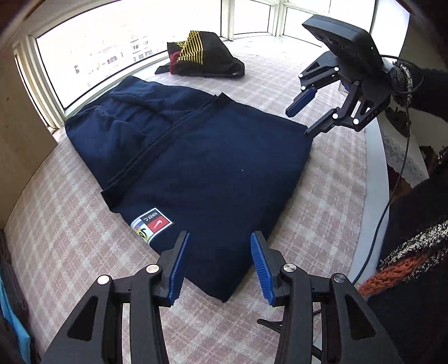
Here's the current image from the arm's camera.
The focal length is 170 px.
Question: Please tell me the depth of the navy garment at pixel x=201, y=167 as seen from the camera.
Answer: 0.200 m

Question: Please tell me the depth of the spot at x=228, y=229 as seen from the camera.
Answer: 0.165 m

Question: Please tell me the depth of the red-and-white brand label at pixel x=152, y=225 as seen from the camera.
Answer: 0.163 m

